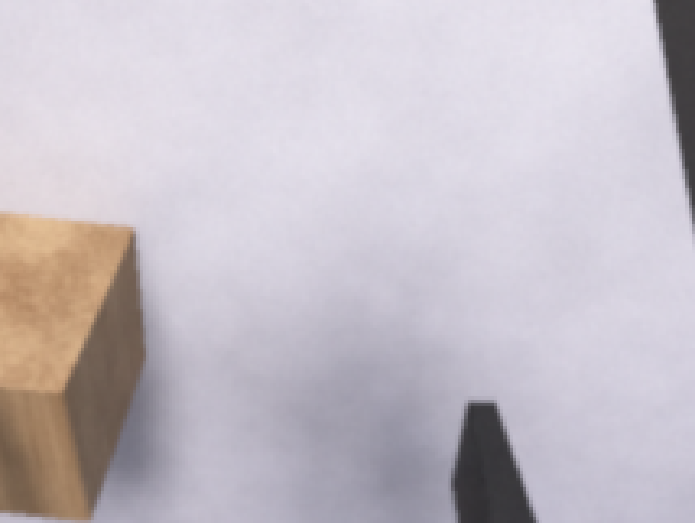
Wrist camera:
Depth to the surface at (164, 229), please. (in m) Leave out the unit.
0.16
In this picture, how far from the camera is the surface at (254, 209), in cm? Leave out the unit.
15
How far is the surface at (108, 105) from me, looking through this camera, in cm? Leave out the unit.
13
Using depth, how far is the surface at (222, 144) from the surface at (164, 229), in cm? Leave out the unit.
3
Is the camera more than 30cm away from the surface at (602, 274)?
nope
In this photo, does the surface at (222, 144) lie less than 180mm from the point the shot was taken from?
yep
